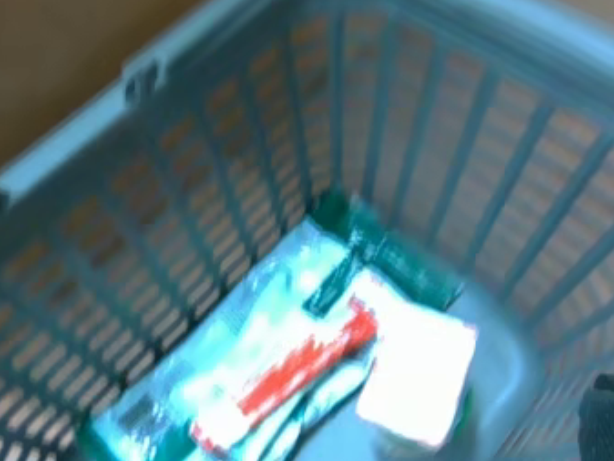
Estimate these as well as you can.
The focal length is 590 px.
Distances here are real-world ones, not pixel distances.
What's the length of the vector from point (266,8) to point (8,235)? Looks like 177 mm.
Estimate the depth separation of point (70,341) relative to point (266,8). About 51 mm.
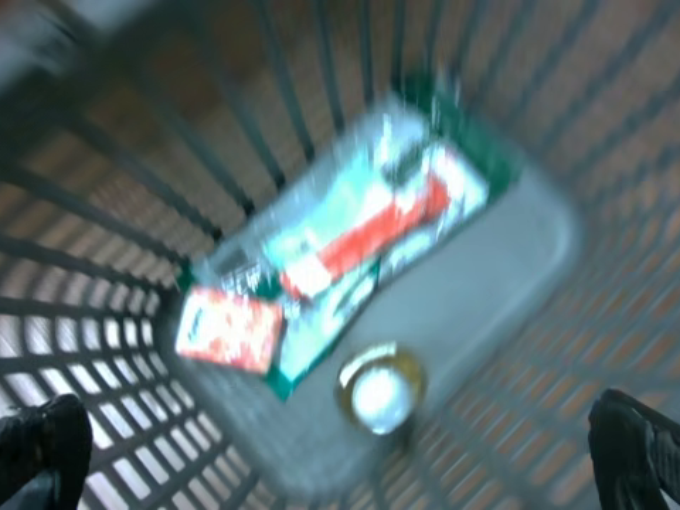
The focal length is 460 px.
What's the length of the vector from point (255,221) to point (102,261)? Looks like 133 mm.
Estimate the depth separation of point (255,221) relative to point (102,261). About 96 mm.
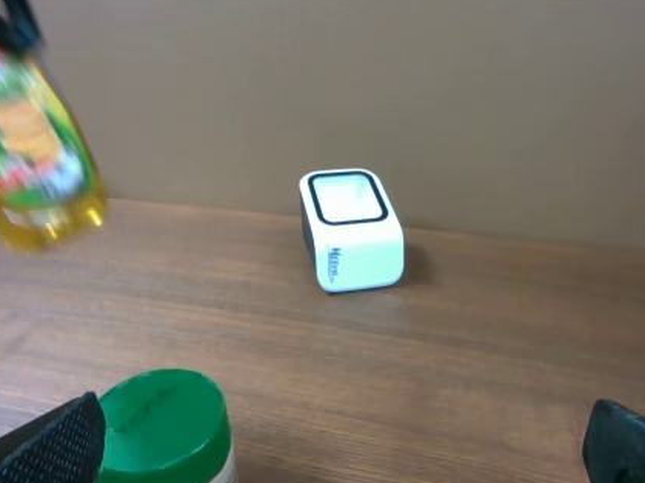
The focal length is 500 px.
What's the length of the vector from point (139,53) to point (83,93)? Looks like 110 mm.
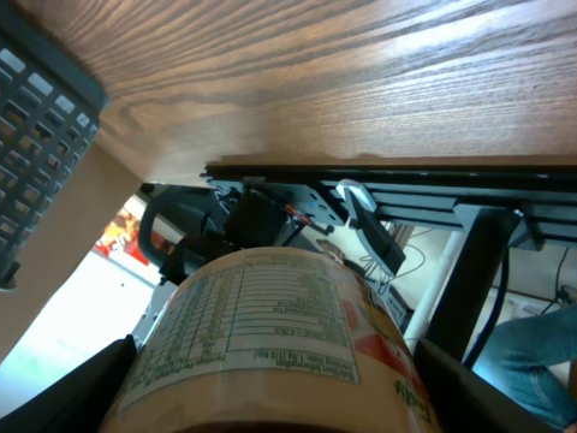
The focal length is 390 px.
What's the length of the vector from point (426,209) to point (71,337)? Looks like 2369 mm.
